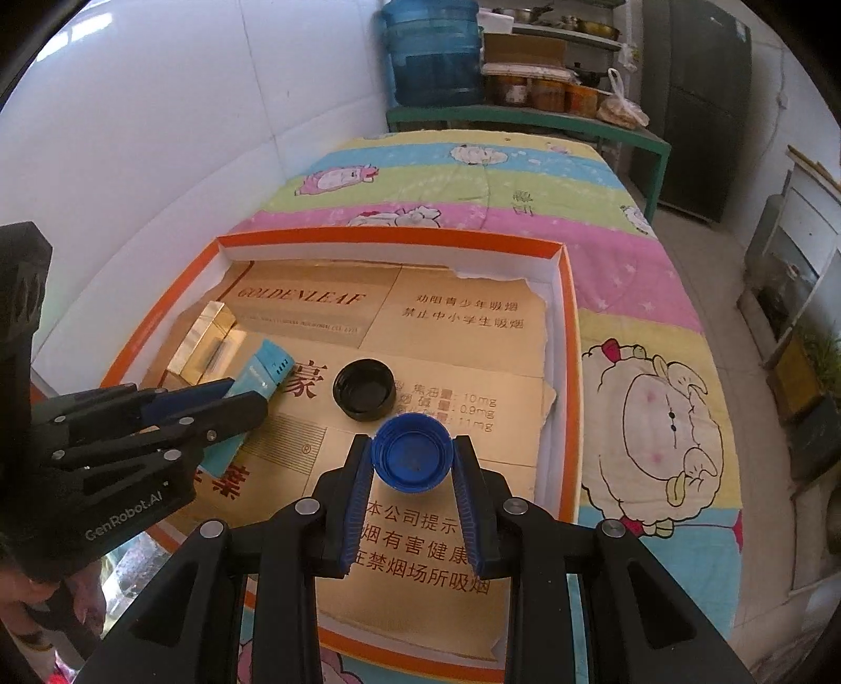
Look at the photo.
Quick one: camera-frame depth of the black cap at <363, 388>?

15.7 cm.

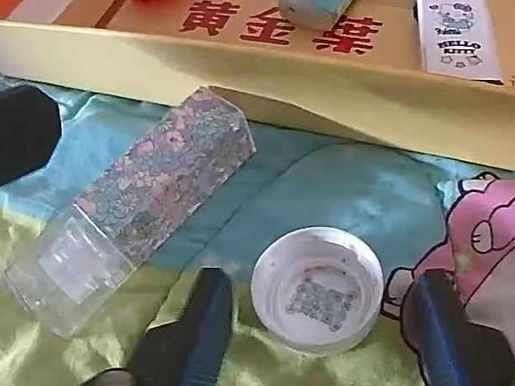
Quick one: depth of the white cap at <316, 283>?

12.3 cm.

